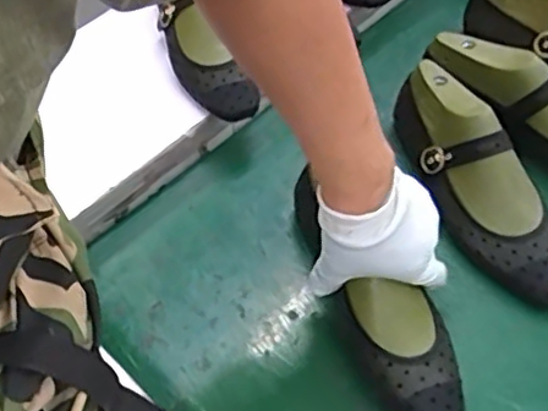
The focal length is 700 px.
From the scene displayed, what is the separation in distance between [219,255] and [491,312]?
0.27 m

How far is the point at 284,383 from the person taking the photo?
0.65 metres

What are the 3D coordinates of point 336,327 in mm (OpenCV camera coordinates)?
(58, 116, 693)

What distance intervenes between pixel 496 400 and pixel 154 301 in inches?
12.64

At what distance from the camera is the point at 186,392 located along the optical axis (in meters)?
0.65

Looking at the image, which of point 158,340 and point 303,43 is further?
point 158,340

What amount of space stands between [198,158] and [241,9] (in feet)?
1.20

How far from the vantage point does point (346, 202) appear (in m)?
0.55

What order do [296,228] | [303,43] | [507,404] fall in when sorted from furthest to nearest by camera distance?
[296,228] → [507,404] → [303,43]

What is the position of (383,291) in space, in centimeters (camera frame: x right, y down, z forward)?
(9.5, 7.6, 64.1)

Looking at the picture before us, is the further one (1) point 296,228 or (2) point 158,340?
(1) point 296,228

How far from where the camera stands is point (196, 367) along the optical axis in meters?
0.65

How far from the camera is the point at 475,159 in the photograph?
726 millimetres

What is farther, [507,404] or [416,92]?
[416,92]

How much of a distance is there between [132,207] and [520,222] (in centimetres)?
40.5

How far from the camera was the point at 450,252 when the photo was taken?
2.410ft

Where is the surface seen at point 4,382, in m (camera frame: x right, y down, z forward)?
(-0.157, 0.102, 0.397)

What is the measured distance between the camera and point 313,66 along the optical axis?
49.2 cm

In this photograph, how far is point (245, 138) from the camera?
0.87 m

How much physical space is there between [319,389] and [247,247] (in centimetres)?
16.4

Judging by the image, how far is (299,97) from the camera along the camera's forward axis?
50.5 cm

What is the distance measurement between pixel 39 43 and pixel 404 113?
0.61 m

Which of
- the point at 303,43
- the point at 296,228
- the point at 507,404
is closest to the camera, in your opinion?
the point at 303,43
